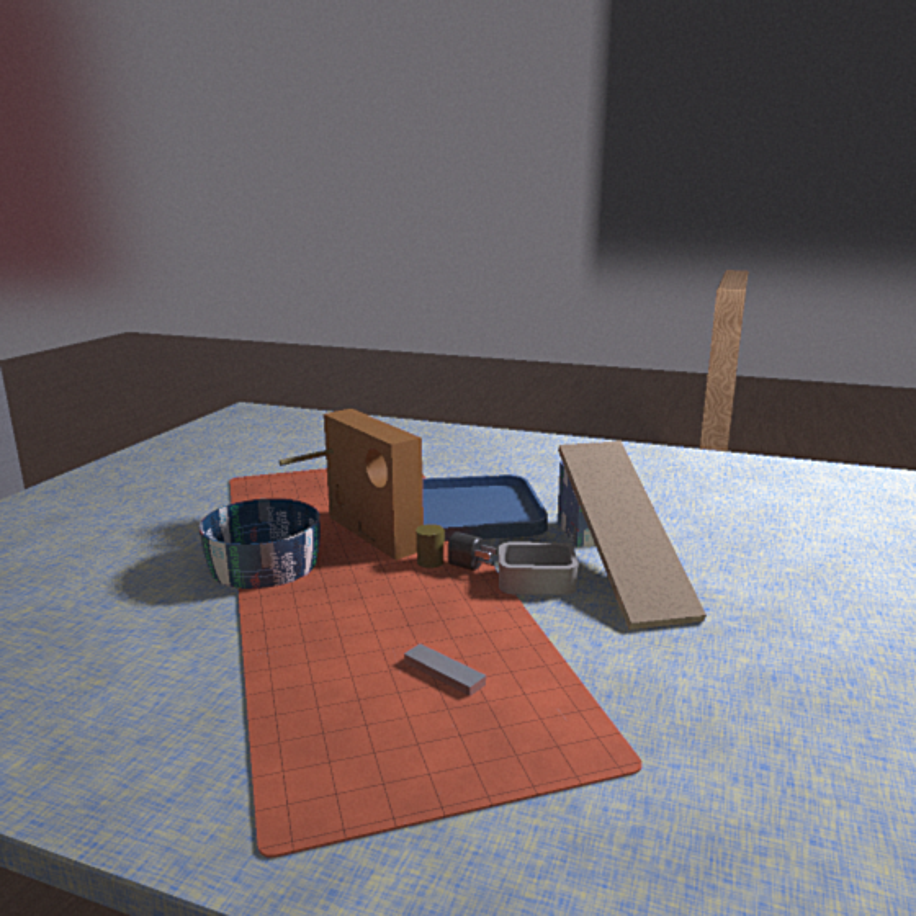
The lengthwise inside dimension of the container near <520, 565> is 0.066 m.
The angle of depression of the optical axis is 19 deg.
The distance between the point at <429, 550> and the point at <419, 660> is 0.180 m.
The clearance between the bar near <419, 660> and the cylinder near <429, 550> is 0.155 m.
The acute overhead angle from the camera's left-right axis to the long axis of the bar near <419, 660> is 40 deg.
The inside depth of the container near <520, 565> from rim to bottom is 0.023 m.
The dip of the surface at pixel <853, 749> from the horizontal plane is 0 deg.
